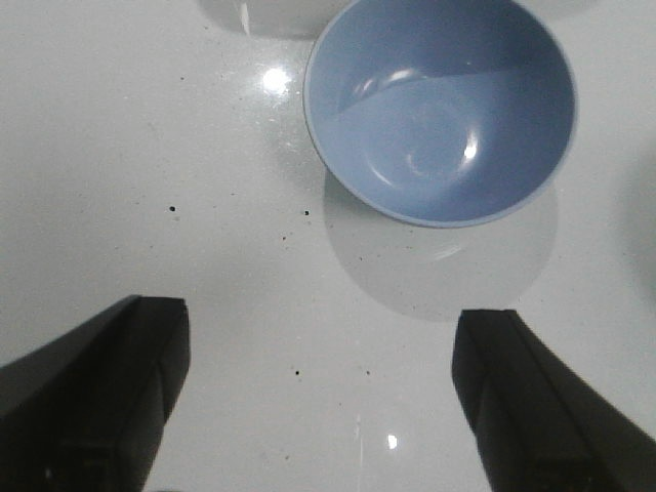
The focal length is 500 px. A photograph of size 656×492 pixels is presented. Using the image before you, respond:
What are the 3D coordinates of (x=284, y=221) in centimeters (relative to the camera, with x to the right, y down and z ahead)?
(-2.6, -0.1, 29.5)

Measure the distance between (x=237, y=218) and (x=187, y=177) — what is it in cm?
4.0

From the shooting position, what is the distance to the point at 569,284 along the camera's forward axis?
28.4cm

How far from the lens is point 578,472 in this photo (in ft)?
0.228

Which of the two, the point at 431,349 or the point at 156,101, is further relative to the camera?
the point at 156,101

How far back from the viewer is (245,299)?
284mm

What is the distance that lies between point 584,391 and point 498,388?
14mm

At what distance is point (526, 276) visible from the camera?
286 mm

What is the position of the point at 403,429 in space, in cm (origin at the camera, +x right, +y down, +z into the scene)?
(3.9, 10.9, 26.7)

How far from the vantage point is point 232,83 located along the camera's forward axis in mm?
317

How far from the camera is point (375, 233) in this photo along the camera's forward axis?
293 mm

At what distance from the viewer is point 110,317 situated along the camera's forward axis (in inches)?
3.82

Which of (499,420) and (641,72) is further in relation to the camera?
(641,72)

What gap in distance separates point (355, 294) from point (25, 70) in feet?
0.824

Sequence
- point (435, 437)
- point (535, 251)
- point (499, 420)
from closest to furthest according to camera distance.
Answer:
point (499, 420)
point (435, 437)
point (535, 251)

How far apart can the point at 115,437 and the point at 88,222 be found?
0.825 feet

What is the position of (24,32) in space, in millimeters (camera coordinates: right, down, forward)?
(-197, -124, 328)

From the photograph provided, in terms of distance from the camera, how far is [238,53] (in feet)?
1.059

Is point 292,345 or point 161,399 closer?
point 161,399

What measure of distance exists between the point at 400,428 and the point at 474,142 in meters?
0.170

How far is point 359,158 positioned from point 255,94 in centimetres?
7.7

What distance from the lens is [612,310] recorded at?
0.281 metres

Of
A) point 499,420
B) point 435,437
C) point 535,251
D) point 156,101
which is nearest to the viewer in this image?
point 499,420
